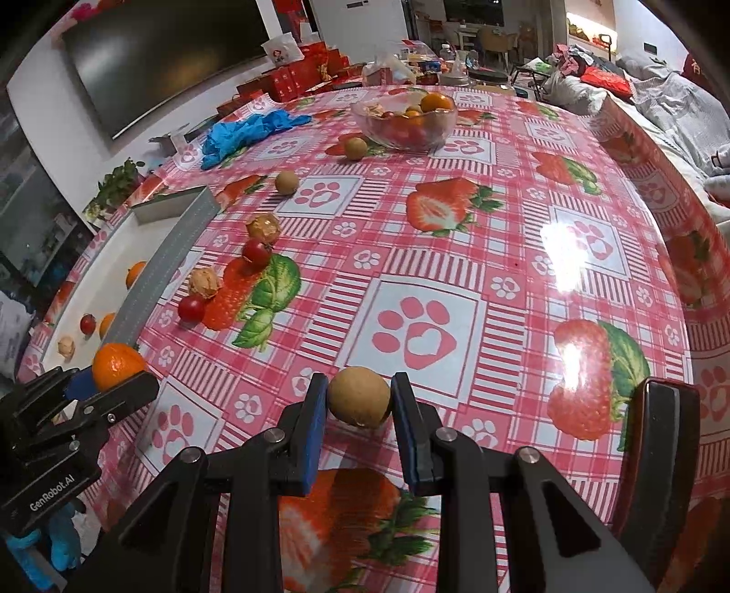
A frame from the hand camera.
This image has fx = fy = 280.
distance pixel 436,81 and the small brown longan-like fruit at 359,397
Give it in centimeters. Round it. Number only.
91
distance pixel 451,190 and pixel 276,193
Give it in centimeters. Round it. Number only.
18
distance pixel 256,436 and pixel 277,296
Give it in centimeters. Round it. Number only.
13
